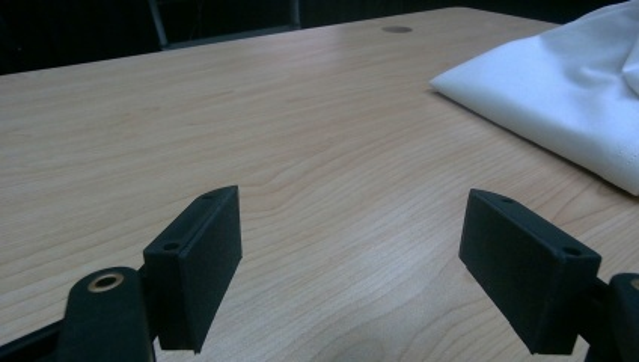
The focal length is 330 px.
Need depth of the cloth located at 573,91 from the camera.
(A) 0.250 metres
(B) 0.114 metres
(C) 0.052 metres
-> (A)
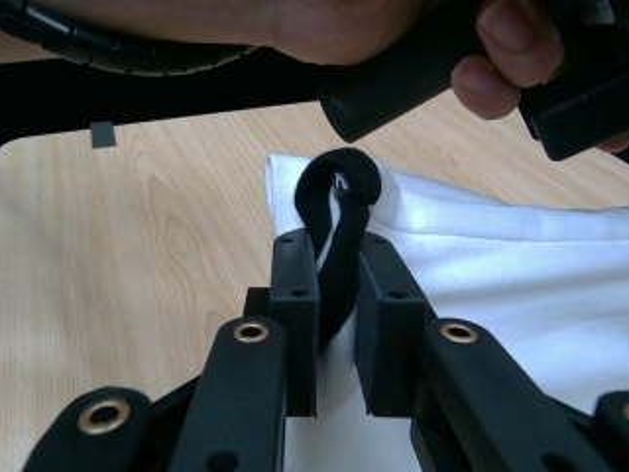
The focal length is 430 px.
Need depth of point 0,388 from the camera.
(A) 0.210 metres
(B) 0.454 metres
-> (A)
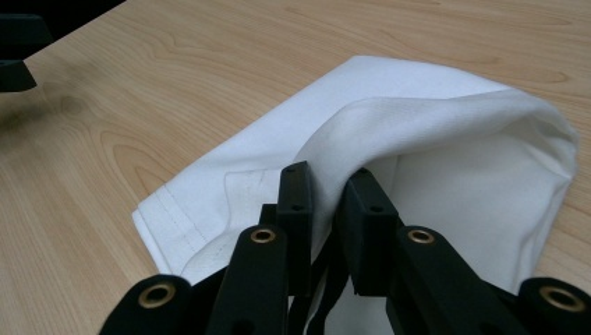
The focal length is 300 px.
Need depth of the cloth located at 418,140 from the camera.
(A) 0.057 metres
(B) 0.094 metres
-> (B)
